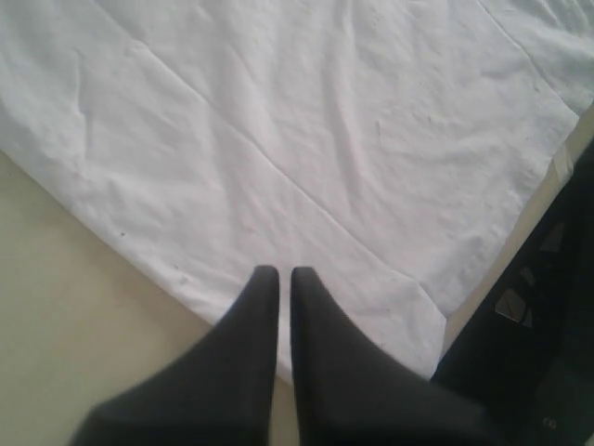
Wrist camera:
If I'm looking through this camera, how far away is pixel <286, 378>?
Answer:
The camera sees pixel <286, 378> at a depth of 0.305 m.
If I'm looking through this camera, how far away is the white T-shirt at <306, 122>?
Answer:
The camera sees the white T-shirt at <306, 122> at a depth of 0.336 m.
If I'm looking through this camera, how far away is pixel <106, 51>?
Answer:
The camera sees pixel <106, 51> at a depth of 0.294 m.
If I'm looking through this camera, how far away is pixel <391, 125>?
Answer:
The camera sees pixel <391, 125> at a depth of 0.359 m.
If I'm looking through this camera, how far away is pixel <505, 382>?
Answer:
The camera sees pixel <505, 382> at a depth of 0.481 m.
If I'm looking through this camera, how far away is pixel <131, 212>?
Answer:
The camera sees pixel <131, 212> at a depth of 0.286 m.
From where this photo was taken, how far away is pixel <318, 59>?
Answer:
The range from the camera to pixel <318, 59> is 0.346 m.
